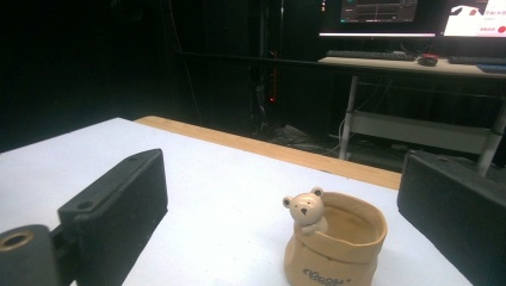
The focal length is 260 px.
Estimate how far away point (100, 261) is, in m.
0.059
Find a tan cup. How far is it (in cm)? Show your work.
Position in the image: (331, 259)
Opposite edges: (291, 239), (383, 239)
Size in the image = 383 - 291 = 92 px
True size ~ 7.8 cm
Depth = focal length * true size / size in the image = 260 * 7.8 / 92 = 22.0 cm
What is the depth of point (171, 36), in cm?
144.6
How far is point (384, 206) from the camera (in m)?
0.359
